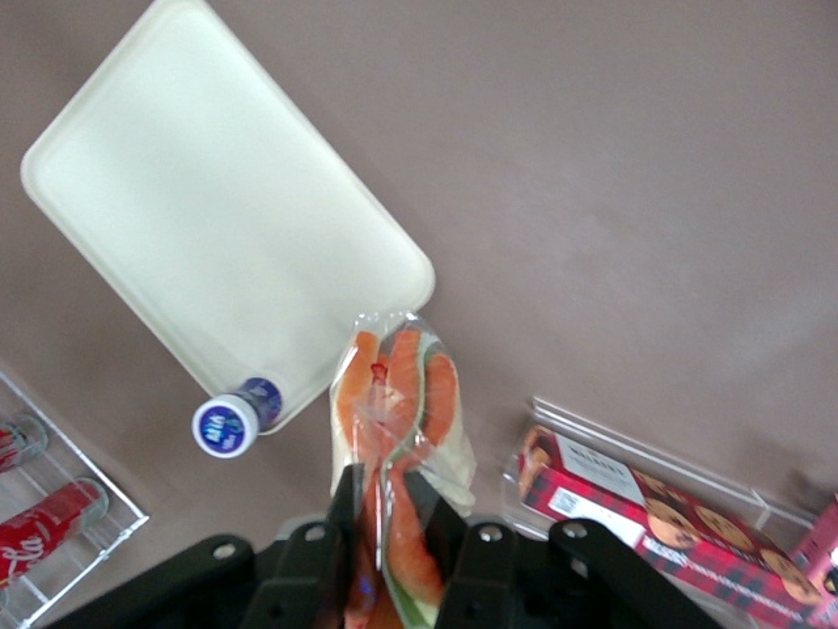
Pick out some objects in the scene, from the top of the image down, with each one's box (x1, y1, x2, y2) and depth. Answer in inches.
1. white cutting board: [22, 0, 433, 421]; 19.8 in
2. clear plastic bin: [0, 363, 148, 629]; 23.0 in
3. clear plastic bin: [503, 398, 816, 629]; 19.0 in
4. red soda bottle: [0, 413, 48, 473]; 21.3 in
5. red cookie box: [519, 426, 825, 629]; 15.2 in
6. red soda bottle: [0, 478, 109, 588]; 18.5 in

